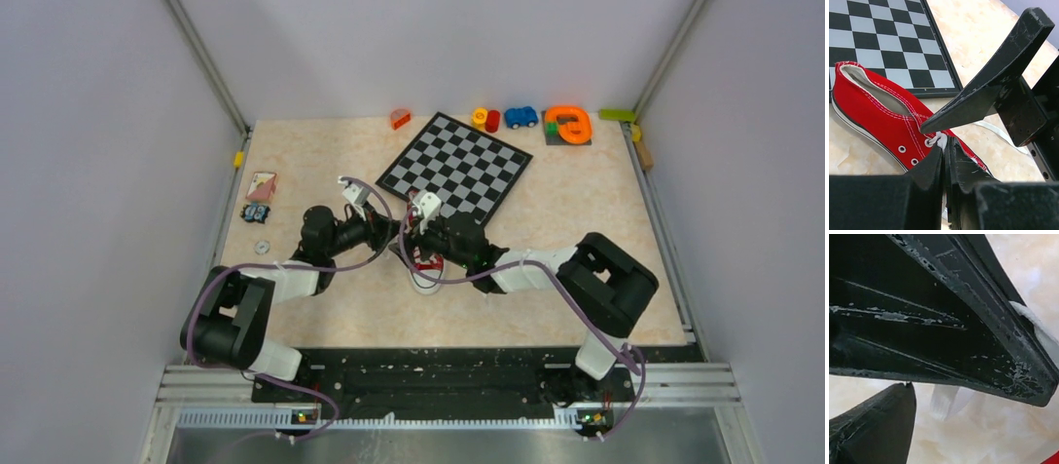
Prompt: how far away is the spot at pixel (x=1030, y=326) from the camera in this shot
[A] 21 cm [B] 6 cm [C] 11 cm
Response: [C] 11 cm

Prompt: What's the depth of the spot at pixel (x=1003, y=321) in this frame?
[A] 5 cm [B] 10 cm
Response: [B] 10 cm

Prompt: Work out how far the spot at pixel (x=920, y=239) is from the camera's viewpoint.
[A] 9 cm [B] 17 cm [C] 31 cm [D] 57 cm
Response: [A] 9 cm

Prompt: How far from the spot at pixel (x=1011, y=301) is the spot at pixel (x=1030, y=326)? No need to be exact.
Response: 1 cm.

Prompt: Judging from the image, how far is the spot at pixel (x=963, y=350) from the spot at pixel (x=1019, y=234)?
[A] 5 cm [B] 23 cm [C] 11 cm [D] 2 cm
Response: [B] 23 cm

Prompt: In this picture, how far from the camera is the spot at pixel (x=1011, y=301)?
[A] 6 cm [B] 3 cm [C] 11 cm [D] 20 cm
Response: [C] 11 cm

